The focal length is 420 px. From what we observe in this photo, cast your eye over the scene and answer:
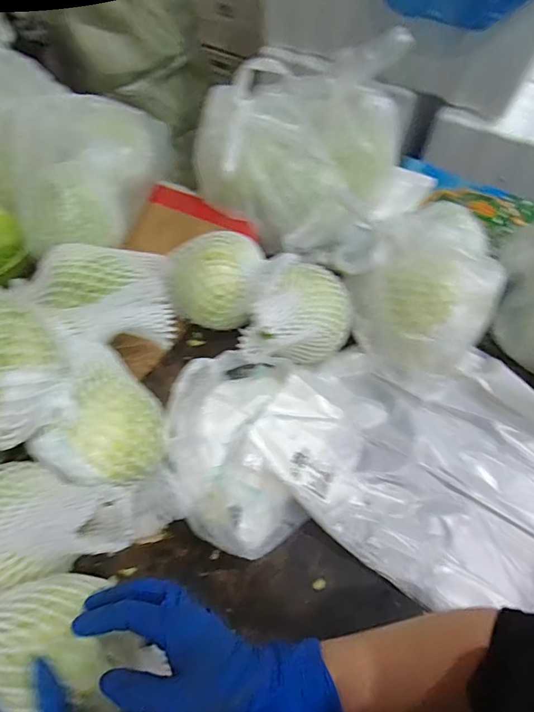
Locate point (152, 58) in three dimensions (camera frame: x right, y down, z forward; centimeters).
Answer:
(-40.1, -104.5, 148.0)

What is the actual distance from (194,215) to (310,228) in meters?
0.22

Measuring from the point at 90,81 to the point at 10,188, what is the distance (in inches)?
41.24

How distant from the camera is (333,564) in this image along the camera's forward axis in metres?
0.48

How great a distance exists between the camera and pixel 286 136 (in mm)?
674

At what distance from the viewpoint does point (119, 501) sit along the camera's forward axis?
1.325 ft

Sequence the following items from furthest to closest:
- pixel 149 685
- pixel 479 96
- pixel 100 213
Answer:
pixel 479 96 → pixel 100 213 → pixel 149 685

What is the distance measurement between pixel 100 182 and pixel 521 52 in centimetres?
118.2

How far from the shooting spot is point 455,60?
3.974 ft

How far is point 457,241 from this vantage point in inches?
22.93

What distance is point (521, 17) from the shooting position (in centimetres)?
105.6

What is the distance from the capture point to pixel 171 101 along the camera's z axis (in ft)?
5.19

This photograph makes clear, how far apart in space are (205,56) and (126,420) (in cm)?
185.2

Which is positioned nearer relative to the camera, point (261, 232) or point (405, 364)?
point (405, 364)

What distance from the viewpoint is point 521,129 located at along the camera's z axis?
1.29 m

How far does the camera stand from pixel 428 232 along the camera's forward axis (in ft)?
1.90

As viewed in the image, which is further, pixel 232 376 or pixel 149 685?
pixel 232 376

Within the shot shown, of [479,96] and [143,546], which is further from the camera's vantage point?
[479,96]

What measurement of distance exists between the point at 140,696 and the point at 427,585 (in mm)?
325

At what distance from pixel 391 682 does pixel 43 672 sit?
0.25 m

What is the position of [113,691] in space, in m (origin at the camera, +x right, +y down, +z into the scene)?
(-0.105, 0.229, 0.288)

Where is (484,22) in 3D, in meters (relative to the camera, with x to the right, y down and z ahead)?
(0.566, -0.869, 1.099)

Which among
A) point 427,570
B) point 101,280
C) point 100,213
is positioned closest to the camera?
point 427,570
